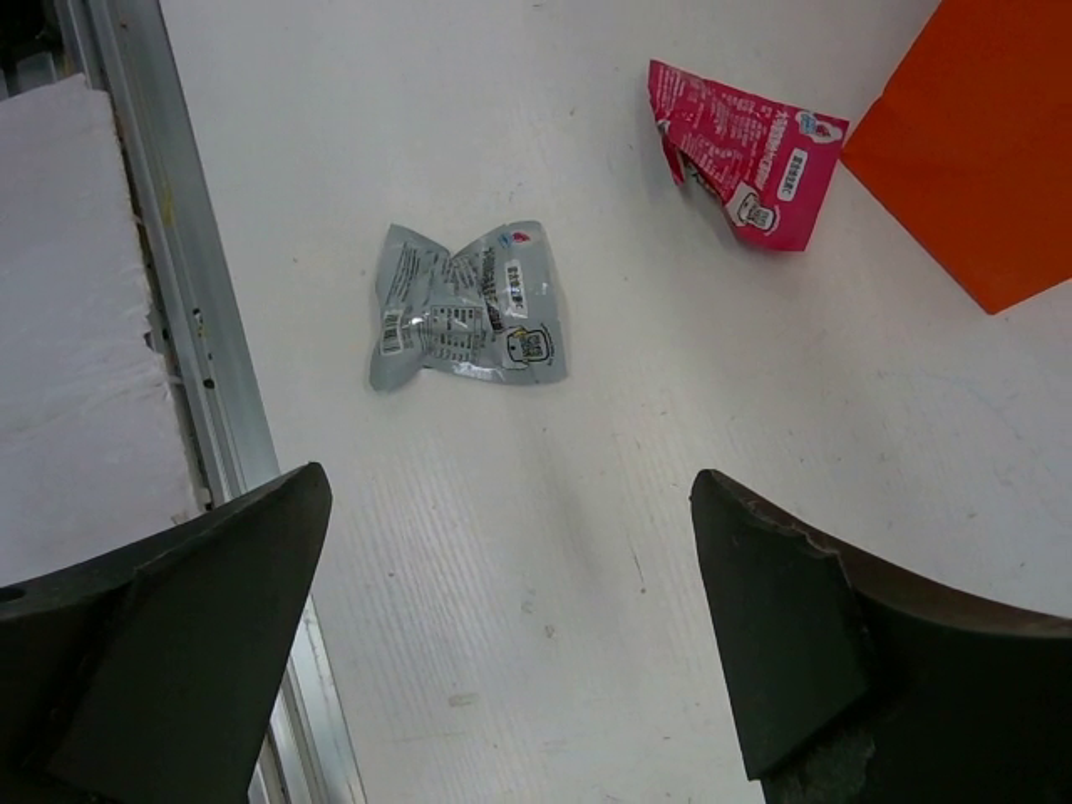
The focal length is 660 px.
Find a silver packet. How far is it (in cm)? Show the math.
Pixel: (469, 310)
Edge pixels: (376, 308), (559, 302)
Apparent size = sqrt((559 - 376)**2 + (308 - 302)**2) = 183 px
Actual size ~ 9.0 cm
Distance = focal length * actual size / apparent size = 660 * 9.0 / 183 = 32.5 cm
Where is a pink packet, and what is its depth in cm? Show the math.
Pixel: (746, 151)
Edge pixels: (660, 139), (826, 191)
Apparent size = sqrt((826 - 660)**2 + (191 - 139)**2) = 174 px
Actual size ~ 8.9 cm
Distance = focal length * actual size / apparent size = 660 * 8.9 / 174 = 33.8 cm
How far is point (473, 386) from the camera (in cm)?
33.0
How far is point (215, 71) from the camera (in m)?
0.36
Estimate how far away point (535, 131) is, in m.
0.35
